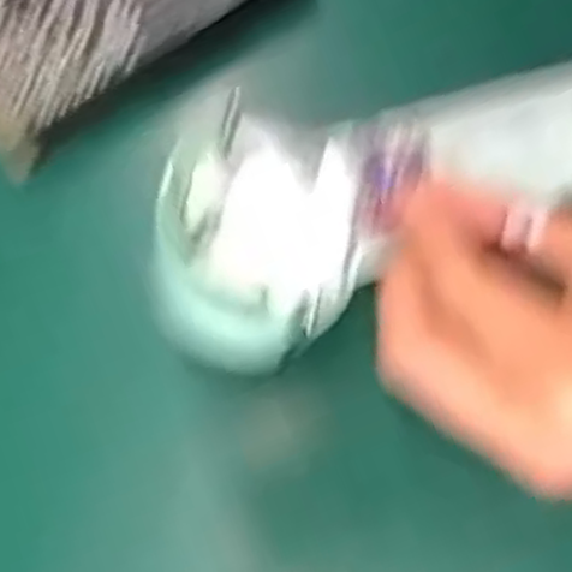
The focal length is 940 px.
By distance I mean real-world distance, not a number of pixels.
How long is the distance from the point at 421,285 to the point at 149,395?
0.467 meters

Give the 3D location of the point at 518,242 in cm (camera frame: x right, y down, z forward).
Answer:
(6.9, -1.3, 27.5)

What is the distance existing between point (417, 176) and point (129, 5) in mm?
141

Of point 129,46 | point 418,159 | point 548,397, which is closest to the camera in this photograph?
point 548,397

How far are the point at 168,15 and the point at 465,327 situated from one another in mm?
179

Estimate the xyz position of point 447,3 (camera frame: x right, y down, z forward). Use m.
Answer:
(0.084, -0.147, 0.480)

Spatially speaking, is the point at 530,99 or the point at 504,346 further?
the point at 530,99

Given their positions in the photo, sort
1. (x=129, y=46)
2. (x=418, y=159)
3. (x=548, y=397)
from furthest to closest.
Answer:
(x=129, y=46) > (x=418, y=159) > (x=548, y=397)

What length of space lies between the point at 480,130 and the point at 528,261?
6.7 centimetres

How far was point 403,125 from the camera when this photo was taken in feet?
1.016

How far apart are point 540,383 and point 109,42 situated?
21.3cm

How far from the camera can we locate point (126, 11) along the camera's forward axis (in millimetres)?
365

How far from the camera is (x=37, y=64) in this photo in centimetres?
36.0

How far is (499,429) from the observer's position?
25.2 centimetres

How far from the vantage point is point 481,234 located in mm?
280

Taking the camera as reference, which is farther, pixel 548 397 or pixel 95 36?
pixel 95 36

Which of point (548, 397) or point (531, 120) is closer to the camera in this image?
point (548, 397)

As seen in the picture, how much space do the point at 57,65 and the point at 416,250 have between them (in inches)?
6.57

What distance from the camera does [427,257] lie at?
0.277 meters

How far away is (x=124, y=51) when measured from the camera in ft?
1.168

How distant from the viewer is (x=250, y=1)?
35.8 cm

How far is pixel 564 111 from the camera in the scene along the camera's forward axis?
332 mm

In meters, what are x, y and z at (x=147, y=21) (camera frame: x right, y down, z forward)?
(-0.053, -0.101, 0.360)
